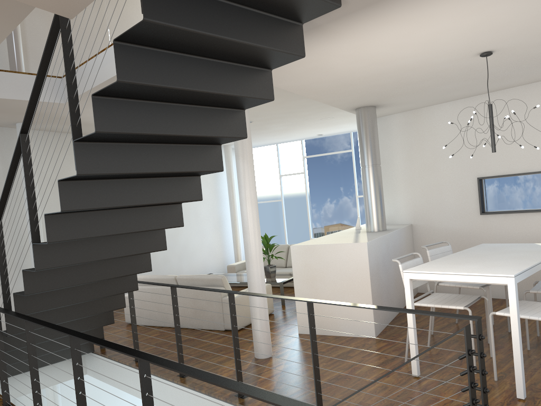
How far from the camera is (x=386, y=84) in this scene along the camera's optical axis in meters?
4.11

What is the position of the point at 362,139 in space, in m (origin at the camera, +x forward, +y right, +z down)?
(5.08, 1.00, -0.82)

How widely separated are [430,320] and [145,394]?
2546mm

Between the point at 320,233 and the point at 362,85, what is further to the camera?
the point at 320,233

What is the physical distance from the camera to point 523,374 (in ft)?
8.84

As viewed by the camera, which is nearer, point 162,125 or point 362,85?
point 162,125

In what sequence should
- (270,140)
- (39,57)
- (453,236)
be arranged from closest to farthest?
(453,236)
(39,57)
(270,140)

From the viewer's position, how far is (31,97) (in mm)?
2617

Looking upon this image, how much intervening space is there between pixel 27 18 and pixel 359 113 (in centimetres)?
414

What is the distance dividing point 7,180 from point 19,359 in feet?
5.41

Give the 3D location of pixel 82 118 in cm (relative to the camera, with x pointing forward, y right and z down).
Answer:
(522, -210, -108)

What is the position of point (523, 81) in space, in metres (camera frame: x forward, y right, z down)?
(4.51, 2.43, -1.29)

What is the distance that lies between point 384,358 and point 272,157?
20.9 feet

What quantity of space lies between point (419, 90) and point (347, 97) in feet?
2.24

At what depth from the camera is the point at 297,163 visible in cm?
923

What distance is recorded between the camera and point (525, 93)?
4.70 m

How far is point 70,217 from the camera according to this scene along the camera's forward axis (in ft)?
8.94

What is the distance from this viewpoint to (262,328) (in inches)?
151

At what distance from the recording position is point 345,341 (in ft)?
13.4

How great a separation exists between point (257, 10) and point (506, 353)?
2.96m

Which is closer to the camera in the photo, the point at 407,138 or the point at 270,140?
the point at 407,138

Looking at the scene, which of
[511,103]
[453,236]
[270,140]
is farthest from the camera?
[270,140]

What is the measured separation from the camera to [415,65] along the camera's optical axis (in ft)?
11.6
